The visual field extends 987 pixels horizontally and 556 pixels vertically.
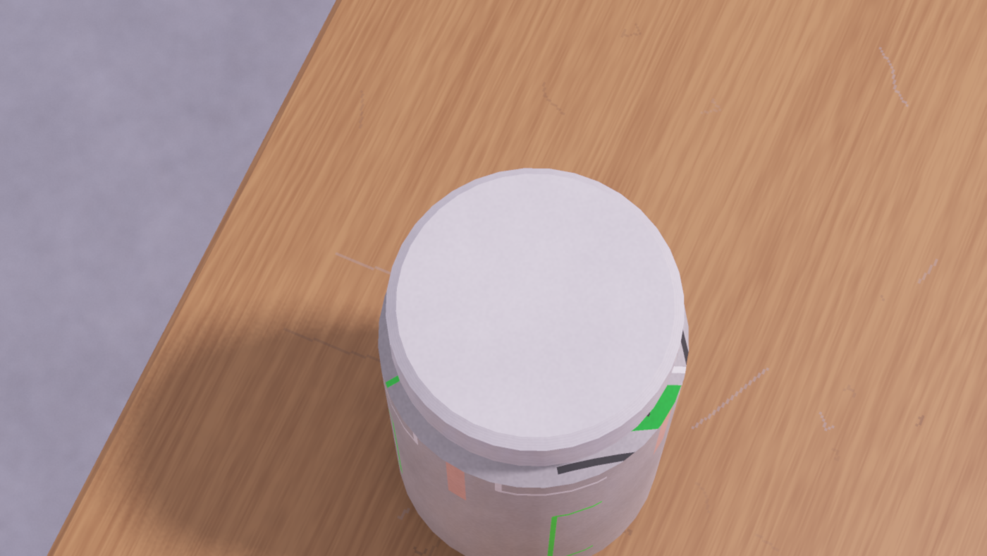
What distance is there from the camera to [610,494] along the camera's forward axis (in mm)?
407

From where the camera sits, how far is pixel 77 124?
1.385 metres

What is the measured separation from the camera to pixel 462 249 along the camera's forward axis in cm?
37.9

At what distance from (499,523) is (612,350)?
0.061 metres

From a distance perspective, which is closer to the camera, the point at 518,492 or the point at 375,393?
the point at 518,492

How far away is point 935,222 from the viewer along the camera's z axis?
1.616 feet

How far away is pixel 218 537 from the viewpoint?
1.531ft

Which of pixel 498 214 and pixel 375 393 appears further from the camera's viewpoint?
pixel 375 393

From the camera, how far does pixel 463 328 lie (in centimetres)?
37.4

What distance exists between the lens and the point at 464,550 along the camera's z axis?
45.3 cm

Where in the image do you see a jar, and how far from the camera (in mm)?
[531, 363], 371 mm

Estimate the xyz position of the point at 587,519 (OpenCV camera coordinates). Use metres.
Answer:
(0.019, 0.050, 0.419)

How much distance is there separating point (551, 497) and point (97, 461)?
0.133 meters

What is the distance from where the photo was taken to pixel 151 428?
0.475 metres

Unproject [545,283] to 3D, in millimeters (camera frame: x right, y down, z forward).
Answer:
(10, 1, 376)

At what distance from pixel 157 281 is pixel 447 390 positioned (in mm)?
1000

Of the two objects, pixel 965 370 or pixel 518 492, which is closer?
pixel 518 492

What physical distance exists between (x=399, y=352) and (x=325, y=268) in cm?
11.9
